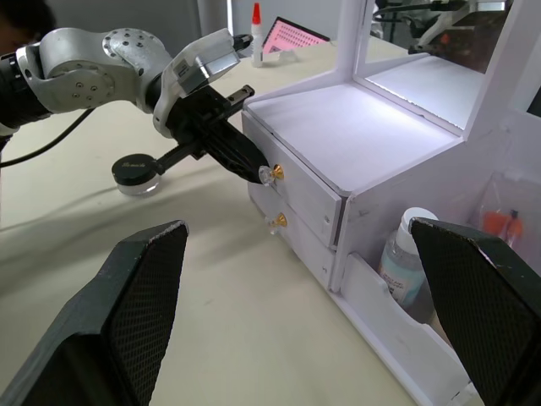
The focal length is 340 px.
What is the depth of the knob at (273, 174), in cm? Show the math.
True span ≈ 2.1 cm
Opposite edges: (260, 176), (283, 173)
Span in pixels = √((283 - 260)² + (176 - 173)²) = 23 px
Depth = focal length · true span / span in pixels = 340 · 2.1 / 23 = 31.0 cm
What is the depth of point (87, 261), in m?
0.329
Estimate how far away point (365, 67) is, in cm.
36.4
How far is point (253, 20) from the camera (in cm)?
68.2
